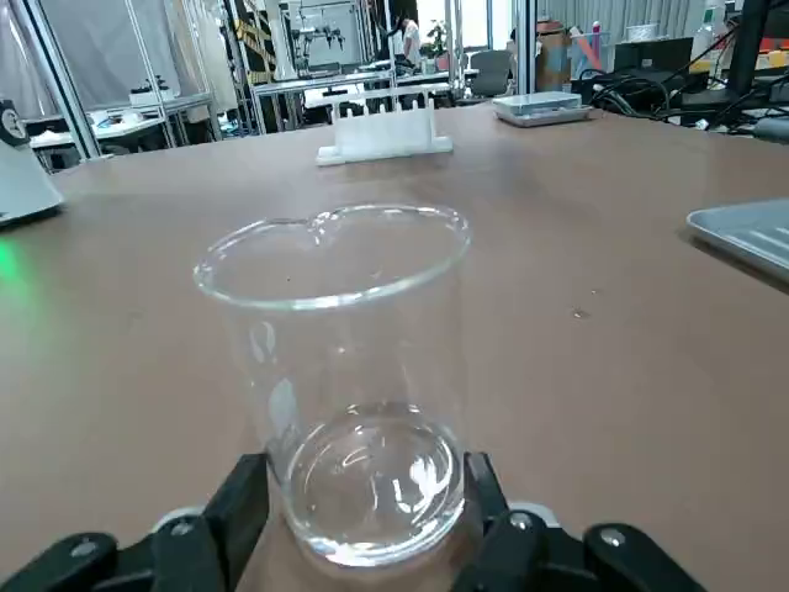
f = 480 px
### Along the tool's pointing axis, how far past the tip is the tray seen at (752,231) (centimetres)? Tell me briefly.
The axial distance from the jaws to the tray seen at (752,231) is 19.4 cm.

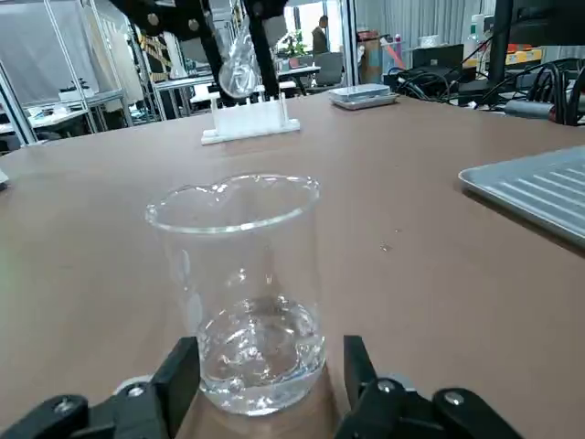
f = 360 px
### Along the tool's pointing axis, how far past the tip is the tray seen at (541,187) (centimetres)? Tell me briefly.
The axial distance from the jaws to the tray seen at (541,187) is 19.9 cm.

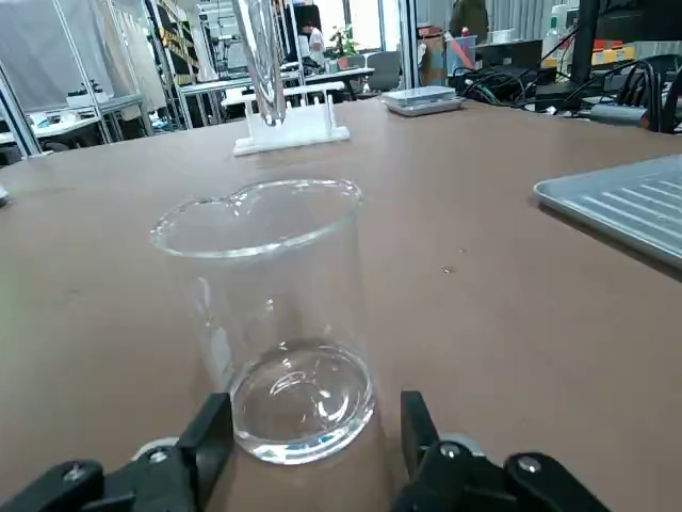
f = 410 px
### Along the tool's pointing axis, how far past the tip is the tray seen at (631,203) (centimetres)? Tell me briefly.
The axial distance from the jaws to the tray seen at (631,203) is 19.7 cm.

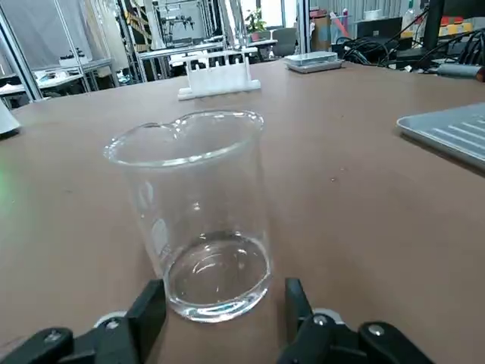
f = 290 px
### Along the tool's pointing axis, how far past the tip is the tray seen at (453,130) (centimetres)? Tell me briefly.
The axial distance from the jaws to the tray seen at (453,130) is 20.0 cm.

